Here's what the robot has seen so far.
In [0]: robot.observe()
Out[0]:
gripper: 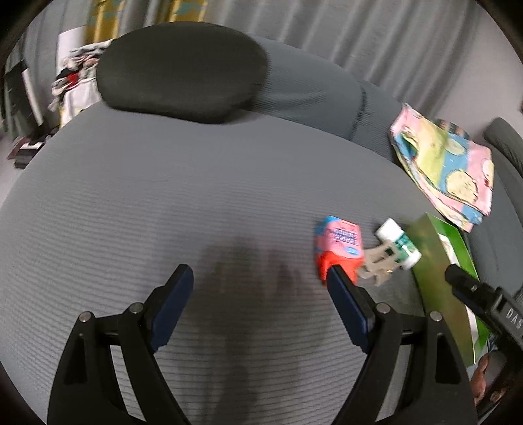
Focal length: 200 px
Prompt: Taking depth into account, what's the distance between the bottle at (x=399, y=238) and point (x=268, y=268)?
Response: 20.6 centimeters

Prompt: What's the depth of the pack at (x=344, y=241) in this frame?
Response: 20.7 centimeters

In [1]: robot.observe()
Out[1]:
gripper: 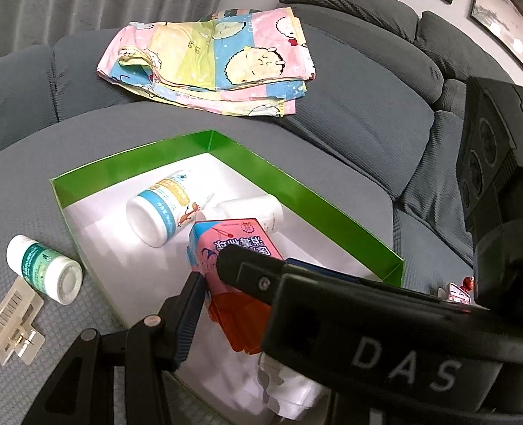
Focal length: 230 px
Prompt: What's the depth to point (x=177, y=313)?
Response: 8.1 centimeters

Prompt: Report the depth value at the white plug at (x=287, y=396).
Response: 10.6 centimeters

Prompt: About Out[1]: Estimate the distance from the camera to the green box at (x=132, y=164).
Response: 19.4 centimeters

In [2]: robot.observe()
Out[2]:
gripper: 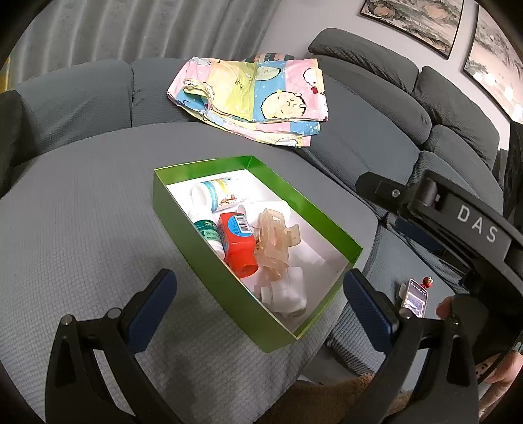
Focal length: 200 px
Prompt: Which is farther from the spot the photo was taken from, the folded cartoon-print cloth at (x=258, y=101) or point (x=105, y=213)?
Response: the folded cartoon-print cloth at (x=258, y=101)

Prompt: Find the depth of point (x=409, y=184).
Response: 56.9 centimeters

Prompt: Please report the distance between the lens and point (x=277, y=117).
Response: 65.2 centimeters

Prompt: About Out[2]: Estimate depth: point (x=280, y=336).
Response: 15.7 centimeters

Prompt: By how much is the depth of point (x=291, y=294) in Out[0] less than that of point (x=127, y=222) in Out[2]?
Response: 6.4 centimeters

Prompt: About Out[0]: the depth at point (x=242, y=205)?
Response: 24.5 centimeters

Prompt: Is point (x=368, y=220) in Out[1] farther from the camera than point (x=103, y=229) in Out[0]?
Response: yes

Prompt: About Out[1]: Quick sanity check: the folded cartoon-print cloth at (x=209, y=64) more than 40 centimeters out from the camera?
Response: yes

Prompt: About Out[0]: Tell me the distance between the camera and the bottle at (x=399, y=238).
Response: 25.0 centimeters

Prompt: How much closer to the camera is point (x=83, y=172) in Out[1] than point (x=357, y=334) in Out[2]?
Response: 14.0 centimeters

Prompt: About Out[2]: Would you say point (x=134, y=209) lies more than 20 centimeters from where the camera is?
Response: yes

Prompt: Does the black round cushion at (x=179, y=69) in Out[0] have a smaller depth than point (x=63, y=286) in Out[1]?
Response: no

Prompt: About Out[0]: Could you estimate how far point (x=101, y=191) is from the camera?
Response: 19.0 centimeters

